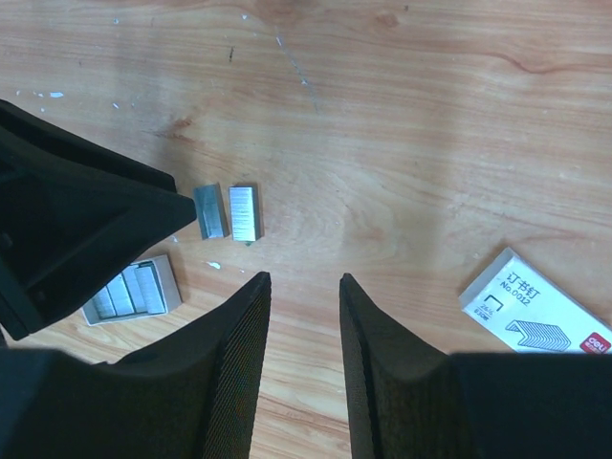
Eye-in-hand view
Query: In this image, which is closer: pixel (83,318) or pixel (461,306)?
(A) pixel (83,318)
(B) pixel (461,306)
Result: B
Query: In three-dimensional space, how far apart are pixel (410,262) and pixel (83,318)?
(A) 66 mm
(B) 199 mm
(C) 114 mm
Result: B
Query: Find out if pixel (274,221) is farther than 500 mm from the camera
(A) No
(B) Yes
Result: A
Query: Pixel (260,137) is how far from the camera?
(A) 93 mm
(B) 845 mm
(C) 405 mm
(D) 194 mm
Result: D
